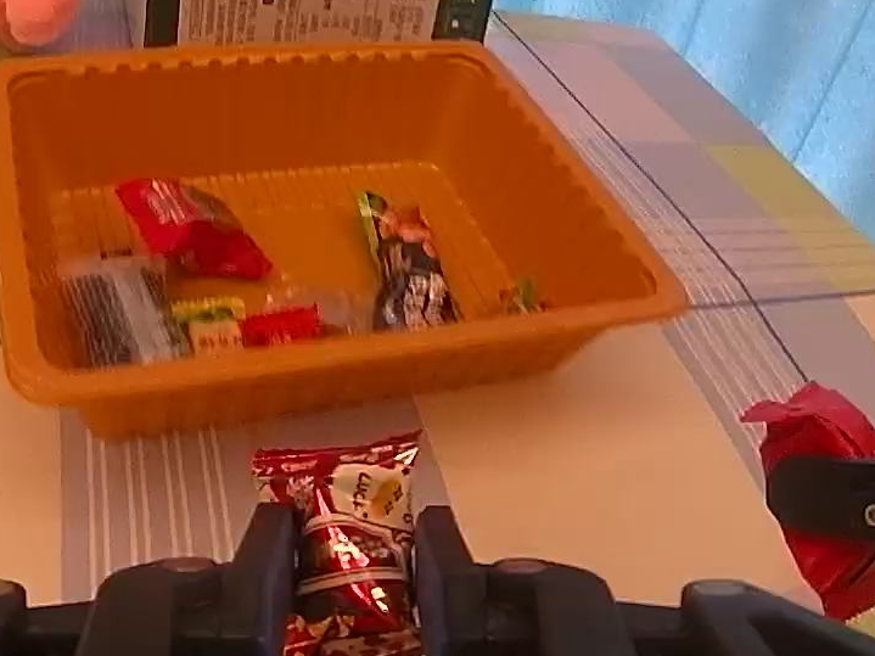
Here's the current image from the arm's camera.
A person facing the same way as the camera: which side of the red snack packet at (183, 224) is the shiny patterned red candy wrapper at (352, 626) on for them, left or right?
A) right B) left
A
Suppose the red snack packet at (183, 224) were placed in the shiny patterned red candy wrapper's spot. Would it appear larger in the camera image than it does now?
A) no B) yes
B
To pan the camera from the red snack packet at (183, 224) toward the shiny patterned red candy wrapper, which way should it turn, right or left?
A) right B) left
A
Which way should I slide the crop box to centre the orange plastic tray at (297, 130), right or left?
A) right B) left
B
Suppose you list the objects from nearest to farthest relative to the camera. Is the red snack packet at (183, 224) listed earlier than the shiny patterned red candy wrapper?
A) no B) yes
A
